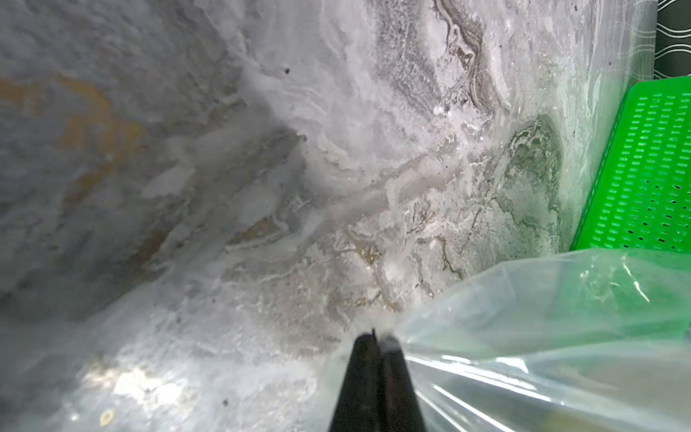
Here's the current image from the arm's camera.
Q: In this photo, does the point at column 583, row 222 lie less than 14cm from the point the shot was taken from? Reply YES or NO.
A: NO
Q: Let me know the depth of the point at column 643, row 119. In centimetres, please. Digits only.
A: 33.4
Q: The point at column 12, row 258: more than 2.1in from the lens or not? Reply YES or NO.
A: YES
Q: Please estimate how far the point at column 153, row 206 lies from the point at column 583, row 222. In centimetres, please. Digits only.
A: 39.2
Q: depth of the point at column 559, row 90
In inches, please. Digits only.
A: 9.1
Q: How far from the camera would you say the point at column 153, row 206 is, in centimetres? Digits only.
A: 9.0
